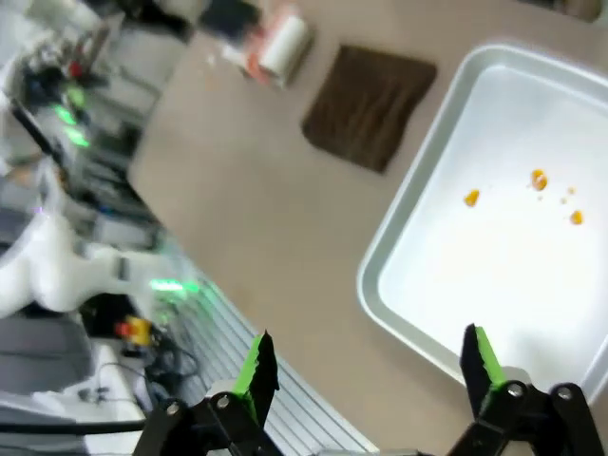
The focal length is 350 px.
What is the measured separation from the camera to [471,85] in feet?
1.157

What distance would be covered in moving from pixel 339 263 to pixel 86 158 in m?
1.999

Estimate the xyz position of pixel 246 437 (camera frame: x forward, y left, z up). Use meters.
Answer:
(0.074, 0.013, -0.048)

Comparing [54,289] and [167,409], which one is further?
[54,289]

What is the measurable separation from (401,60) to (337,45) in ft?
0.419

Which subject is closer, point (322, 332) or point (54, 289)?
point (322, 332)

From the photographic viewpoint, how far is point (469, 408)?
30.5cm

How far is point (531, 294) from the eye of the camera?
0.290 m

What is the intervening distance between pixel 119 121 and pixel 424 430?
2717 millimetres

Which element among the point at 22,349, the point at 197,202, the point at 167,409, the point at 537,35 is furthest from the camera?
the point at 22,349

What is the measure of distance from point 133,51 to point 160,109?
2.036 metres

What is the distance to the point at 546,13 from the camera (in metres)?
0.292

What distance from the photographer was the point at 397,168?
405 millimetres

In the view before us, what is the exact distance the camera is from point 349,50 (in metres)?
0.469

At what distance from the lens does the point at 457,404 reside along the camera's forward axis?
12.39 inches

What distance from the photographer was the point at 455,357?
0.322m

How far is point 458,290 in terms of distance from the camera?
1.111ft

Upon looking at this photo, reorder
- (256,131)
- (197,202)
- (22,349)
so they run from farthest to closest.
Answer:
1. (22,349)
2. (197,202)
3. (256,131)

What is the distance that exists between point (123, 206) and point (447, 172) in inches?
90.81

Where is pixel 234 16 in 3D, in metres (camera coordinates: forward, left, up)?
(0.455, 0.100, 0.344)

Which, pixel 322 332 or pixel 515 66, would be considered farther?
pixel 322 332

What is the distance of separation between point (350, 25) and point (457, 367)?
1.667 feet

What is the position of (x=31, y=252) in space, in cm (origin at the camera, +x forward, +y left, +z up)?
(57.9, 56.4, -2.9)
